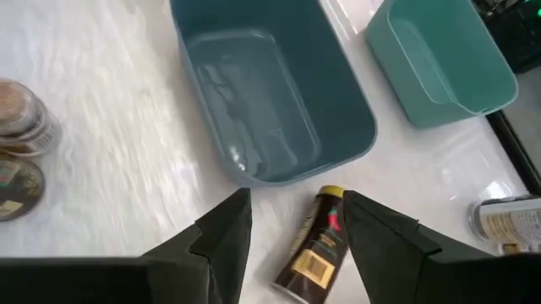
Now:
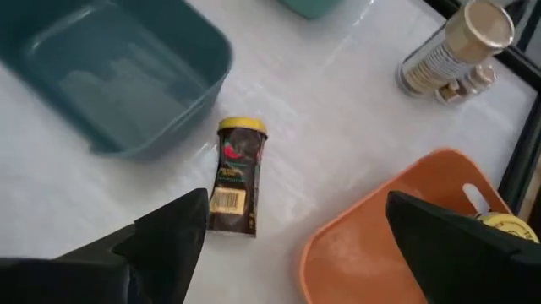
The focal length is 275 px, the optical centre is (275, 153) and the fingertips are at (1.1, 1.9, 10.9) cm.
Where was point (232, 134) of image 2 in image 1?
[338, 205]
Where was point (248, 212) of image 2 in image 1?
[328, 288]
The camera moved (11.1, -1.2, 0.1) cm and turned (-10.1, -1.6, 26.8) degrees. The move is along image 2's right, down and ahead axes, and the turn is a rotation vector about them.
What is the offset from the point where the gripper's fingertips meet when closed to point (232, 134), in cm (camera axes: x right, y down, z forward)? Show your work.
Match in image 1: (338, 205)
Lens distortion: small
With the camera's turn undone = (338, 205) rotated by (10.1, 1.6, -26.8) degrees = (351, 122)
Shift in x = 351 - 232 = 119 px
Pixels from centre = 351 - 275 = 76 px
Depth = (focal length × move right - pixels from centre × move ahead) / shift = (275 × 11.1 - 76 × 0.1) / 119 = (3052.5 - 7.6) / 119 = 3044.9 / 119 = 25.6 cm
Right of the camera = (x - centre x) × depth / focal length = (232 - 275) × 25.6 / 275 = -4.0 cm
Down from the camera = (y - centre y) × depth / focal length = (134 - 153) × 25.6 / 275 = -1.8 cm
Offset = (right, down, depth) - fingertips = (-4.0, -1.8, 25.6) - (1.1, 1.9, 10.9) = (-5.1, -3.7, 14.7) cm
If I closed now, would that point be between the fingertips? no
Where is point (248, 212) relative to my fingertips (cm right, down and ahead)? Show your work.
Match in image 1: (328, 288)
Lens distortion: small
With the camera's turn undone = (328, 288) rotated by (10.1, 1.6, -26.8) degrees = (374, 197)
Shift in x = 374 - 248 = 126 px
Pixels from centre = 374 - 275 = 99 px
Depth = (focal length × move right - pixels from centre × move ahead) / shift = (275 × 11.1 - 99 × 0.1) / 126 = (3052.5 - 9.9) / 126 = 3042.6 / 126 = 24.1 cm
Right of the camera = (x - centre x) × depth / focal length = (248 - 275) × 24.1 / 275 = -2.4 cm
Down from the camera = (y - centre y) × depth / focal length = (212 - 153) × 24.1 / 275 = 5.2 cm
Offset = (right, down, depth) - fingertips = (-2.4, 5.2, 24.1) - (1.1, 1.9, 10.9) = (-3.5, 3.3, 13.2) cm
If I closed now, would that point be between the fingertips? no
